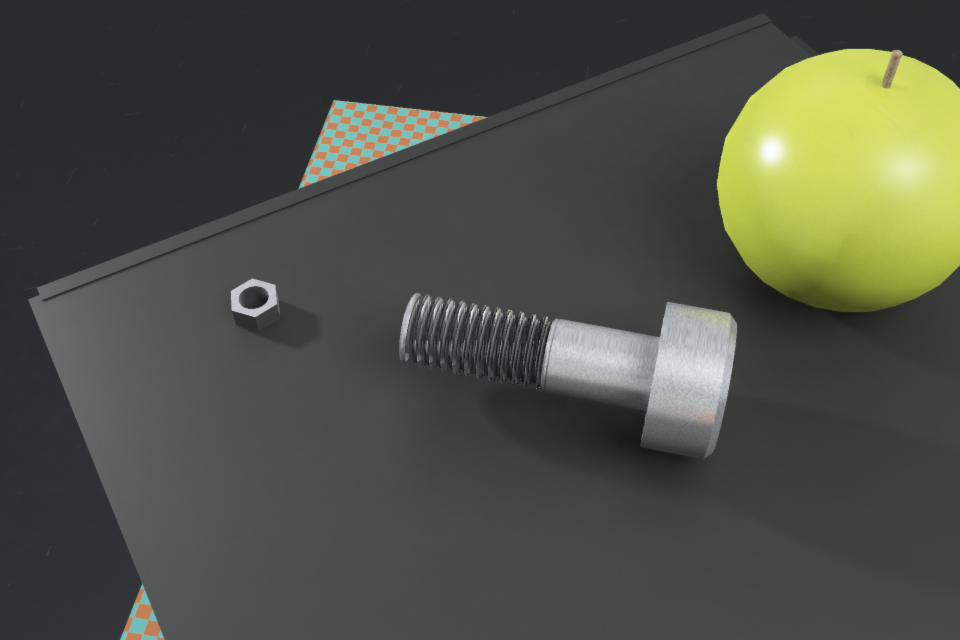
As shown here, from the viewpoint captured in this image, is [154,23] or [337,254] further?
[154,23]

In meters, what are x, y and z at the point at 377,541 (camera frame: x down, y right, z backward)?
(0.055, -0.026, -0.277)

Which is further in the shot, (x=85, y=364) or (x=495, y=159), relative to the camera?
(x=495, y=159)

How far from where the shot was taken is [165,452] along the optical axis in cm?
29.4

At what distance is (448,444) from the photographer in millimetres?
295

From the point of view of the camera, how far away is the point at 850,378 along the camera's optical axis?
0.308m

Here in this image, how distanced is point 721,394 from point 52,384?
4.422 ft

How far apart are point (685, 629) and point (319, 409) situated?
11.2cm

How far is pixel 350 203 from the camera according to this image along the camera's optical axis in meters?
0.352

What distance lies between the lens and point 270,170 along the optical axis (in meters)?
1.714

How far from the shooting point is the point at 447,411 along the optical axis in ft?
0.989

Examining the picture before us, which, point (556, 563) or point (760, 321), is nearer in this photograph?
point (556, 563)

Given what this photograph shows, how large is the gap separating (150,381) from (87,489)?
113.6 centimetres

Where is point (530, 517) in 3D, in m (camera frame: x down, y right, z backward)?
(0.050, 0.013, -0.281)

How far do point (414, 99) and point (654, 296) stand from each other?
1542 millimetres

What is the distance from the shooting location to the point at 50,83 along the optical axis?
6.069 feet

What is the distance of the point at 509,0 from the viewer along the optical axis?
1.990m
